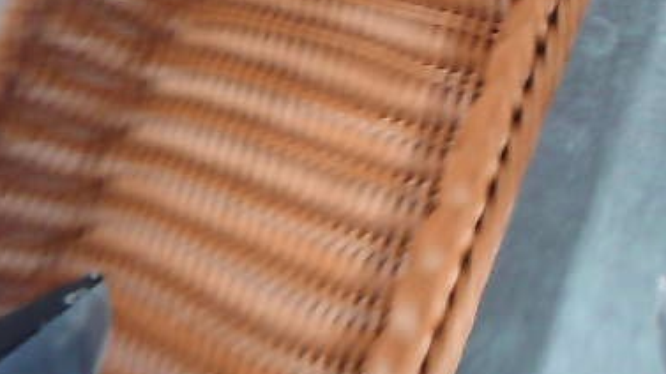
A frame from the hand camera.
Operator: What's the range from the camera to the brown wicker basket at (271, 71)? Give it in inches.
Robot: 12.0 inches
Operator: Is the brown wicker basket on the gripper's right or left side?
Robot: left
